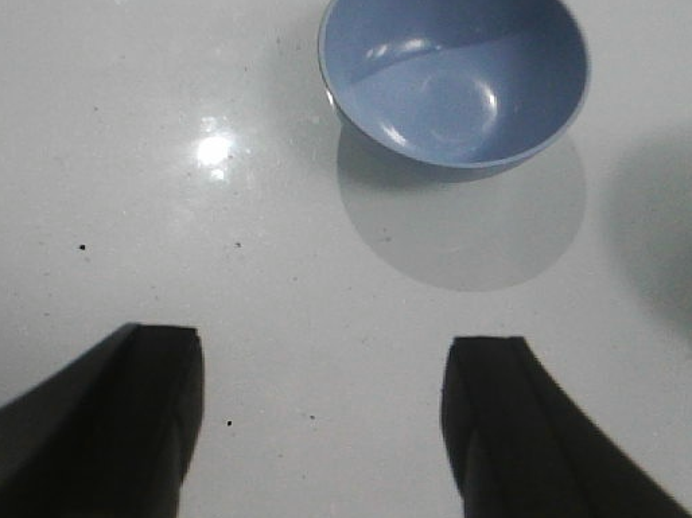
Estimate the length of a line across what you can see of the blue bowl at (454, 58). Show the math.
True size ~ 13.3 cm
Opposite edges: (325, 15), (580, 100)
Apparent size = sqrt((580 - 325)**2 + (100 - 15)**2) = 269 px
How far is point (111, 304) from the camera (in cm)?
32.6
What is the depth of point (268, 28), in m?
0.398
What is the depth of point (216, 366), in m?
0.315
